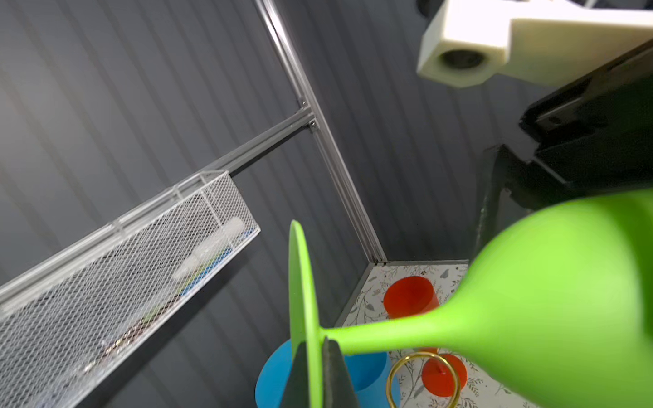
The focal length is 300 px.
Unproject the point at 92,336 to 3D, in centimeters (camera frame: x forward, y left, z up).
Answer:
(33.7, 26.0, -13.6)

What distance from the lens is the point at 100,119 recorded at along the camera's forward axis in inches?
17.43

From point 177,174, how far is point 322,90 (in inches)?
16.55

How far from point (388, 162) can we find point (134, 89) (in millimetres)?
570

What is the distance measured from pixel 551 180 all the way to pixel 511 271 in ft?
0.389

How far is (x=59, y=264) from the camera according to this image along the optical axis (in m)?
0.383

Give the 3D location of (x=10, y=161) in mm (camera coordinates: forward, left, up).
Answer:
(364, 395, 51)

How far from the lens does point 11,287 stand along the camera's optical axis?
0.344 m

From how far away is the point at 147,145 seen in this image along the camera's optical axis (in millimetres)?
491

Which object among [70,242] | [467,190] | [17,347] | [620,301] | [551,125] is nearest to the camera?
[620,301]

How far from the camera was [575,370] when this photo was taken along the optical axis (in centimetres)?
9.4

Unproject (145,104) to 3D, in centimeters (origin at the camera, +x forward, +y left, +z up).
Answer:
(49.4, 30.5, 15.8)

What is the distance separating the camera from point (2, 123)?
36.1 centimetres

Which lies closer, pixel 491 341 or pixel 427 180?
pixel 491 341

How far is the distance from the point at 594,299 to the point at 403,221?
2.545ft

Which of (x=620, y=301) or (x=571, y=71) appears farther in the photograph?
(x=571, y=71)

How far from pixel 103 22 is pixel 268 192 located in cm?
40.3

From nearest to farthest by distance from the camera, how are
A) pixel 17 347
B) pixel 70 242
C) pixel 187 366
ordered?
pixel 17 347 < pixel 70 242 < pixel 187 366

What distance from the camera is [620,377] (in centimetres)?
9.1

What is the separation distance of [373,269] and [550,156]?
2.397 feet

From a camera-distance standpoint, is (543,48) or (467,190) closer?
(543,48)

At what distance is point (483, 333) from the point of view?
0.105 meters

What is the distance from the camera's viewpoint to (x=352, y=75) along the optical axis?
71.5cm
